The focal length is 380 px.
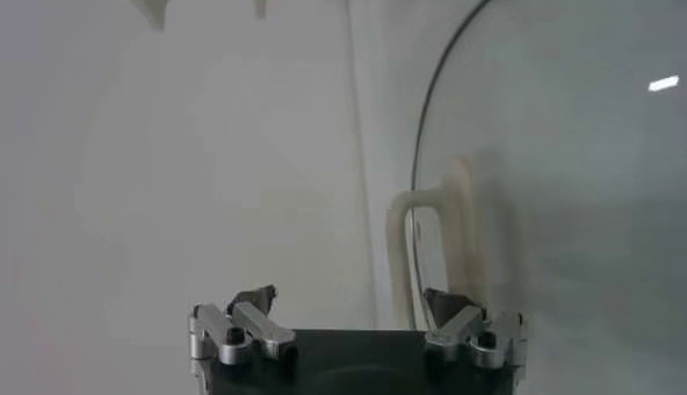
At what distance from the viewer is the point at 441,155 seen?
0.960 feet

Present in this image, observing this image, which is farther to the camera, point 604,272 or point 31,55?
point 31,55

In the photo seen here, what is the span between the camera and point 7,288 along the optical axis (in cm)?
48.6

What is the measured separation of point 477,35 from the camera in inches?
8.98

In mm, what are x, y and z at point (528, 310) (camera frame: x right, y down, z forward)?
(101, 62, 209)

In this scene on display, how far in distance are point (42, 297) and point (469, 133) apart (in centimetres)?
56.5

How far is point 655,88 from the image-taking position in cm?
13.1

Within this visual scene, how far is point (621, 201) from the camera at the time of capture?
14.8cm

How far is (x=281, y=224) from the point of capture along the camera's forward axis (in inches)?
20.82

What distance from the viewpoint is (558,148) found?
17.6cm

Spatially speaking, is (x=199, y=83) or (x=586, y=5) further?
(x=199, y=83)

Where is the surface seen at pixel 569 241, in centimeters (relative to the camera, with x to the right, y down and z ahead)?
(10.3, 2.0, 17.6)

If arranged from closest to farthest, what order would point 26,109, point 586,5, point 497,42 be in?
1. point 586,5
2. point 497,42
3. point 26,109

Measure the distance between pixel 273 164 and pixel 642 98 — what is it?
1.455 ft

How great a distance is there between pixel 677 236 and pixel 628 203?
0.02 m

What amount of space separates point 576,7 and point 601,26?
0.055 ft

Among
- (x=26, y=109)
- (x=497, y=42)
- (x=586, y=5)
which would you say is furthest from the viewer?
(x=26, y=109)

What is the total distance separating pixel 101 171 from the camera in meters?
0.50

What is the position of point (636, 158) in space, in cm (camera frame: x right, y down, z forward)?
(10.6, -1.4, 14.0)

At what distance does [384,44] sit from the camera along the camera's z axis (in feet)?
1.30

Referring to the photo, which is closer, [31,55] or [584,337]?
[584,337]

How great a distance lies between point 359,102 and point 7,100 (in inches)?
18.33

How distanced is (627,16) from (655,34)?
0.043 ft
